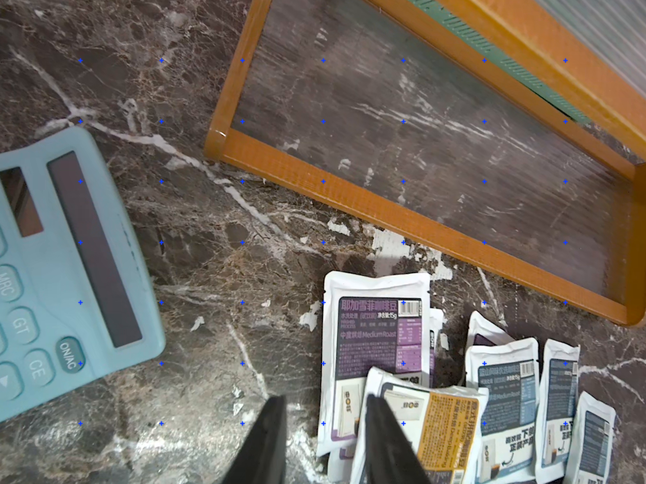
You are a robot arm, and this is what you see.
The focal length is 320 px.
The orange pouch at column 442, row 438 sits 20.1 cm from the gripper's fingertips.
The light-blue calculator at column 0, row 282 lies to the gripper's left.
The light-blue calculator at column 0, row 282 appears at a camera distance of 15.8 cm.
